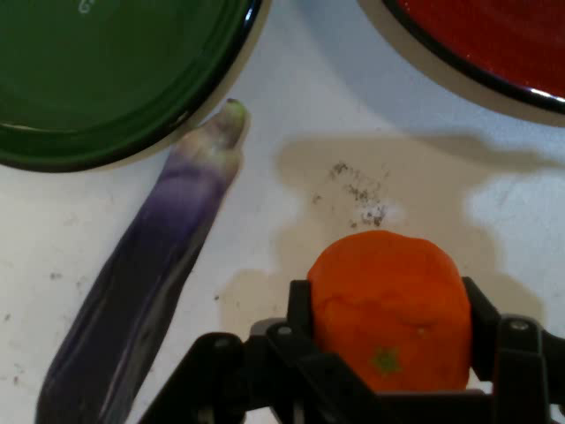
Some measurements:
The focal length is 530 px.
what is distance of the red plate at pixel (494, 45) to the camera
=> I'd estimate 21.7 cm.
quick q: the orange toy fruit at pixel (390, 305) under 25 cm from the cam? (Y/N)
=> Y
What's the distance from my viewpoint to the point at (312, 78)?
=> 25.3 cm or so.
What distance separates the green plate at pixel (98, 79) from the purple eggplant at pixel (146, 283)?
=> Straight line: 10.9 cm.
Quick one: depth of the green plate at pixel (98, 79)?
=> That's 27.6 cm.
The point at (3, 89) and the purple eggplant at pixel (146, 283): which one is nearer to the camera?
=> The nearer one is the purple eggplant at pixel (146, 283).
